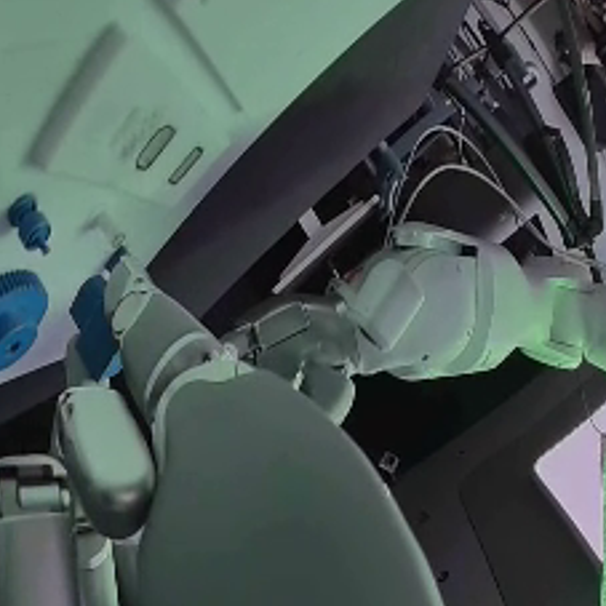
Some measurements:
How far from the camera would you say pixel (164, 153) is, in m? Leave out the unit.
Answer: 0.169
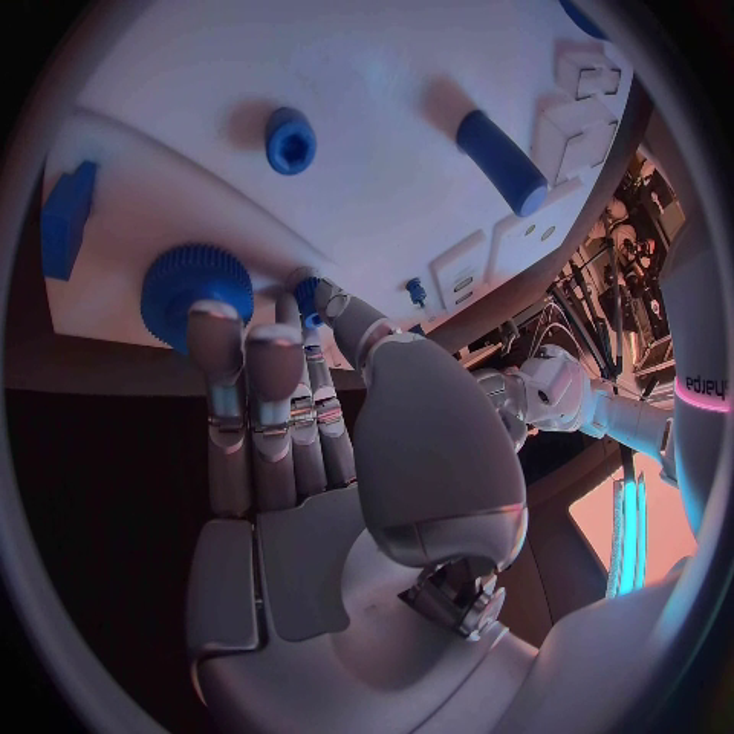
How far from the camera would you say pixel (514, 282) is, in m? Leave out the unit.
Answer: 0.279
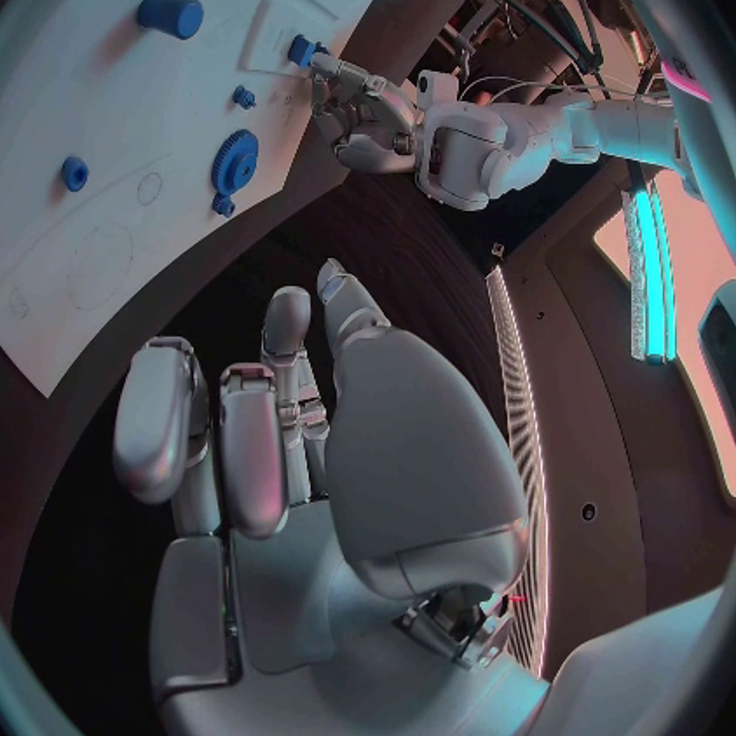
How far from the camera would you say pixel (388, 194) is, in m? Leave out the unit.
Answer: 1.797
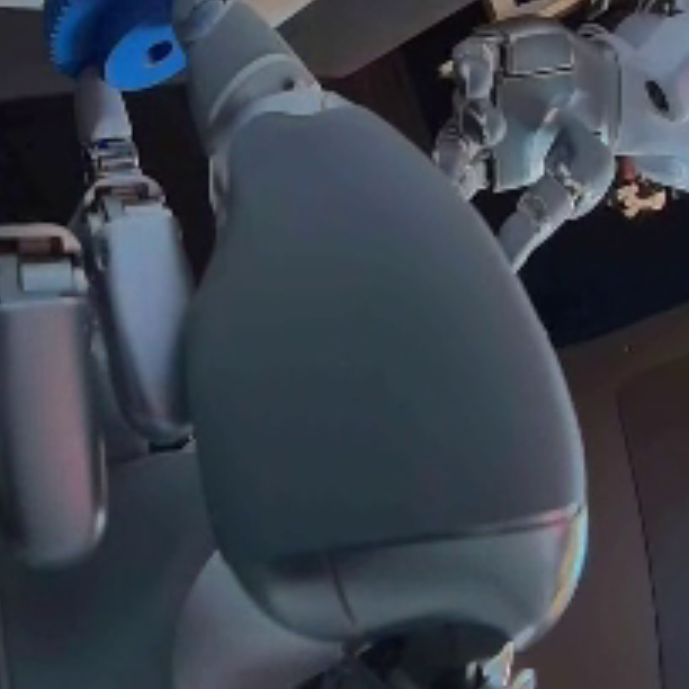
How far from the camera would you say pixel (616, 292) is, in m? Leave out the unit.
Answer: 2.922
